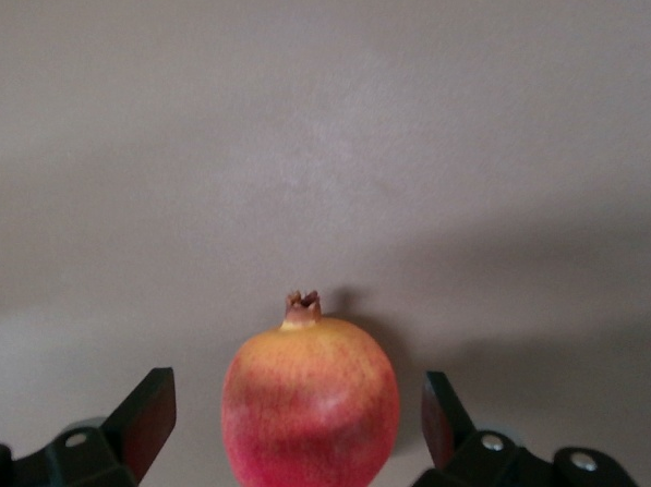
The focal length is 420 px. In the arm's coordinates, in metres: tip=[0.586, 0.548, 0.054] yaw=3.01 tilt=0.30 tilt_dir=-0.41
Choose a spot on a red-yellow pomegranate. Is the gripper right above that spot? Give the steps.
Red-yellow pomegranate: pixel (311, 408)
Going straight down, the gripper lands at: (302, 380)
Gap right in the picture ≈ 0.009 m
Gap up in the picture ≈ -0.002 m
Picture right, in the arm's axes = (cos(yaw), sin(yaw)) = (cos(3.01), sin(3.01)) = (-0.991, 0.131)
Picture up, in the arm's axes = (-sin(yaw), cos(yaw)) = (-0.131, -0.991)
Move = gap right · picture right + gap up · picture up = 0.009 · (-0.991, 0.131) + (-0.002) · (-0.131, -0.991) = (-0.009, 0.003) m
New position = tip + move = (0.586, 0.548) + (-0.009, 0.003) = (0.577, 0.551) m
Distance to move = √((-0.009)² + 0.003²) = 0.009 m
Lined up (within 0.02 m)? 0.009 < 0.02, so yes
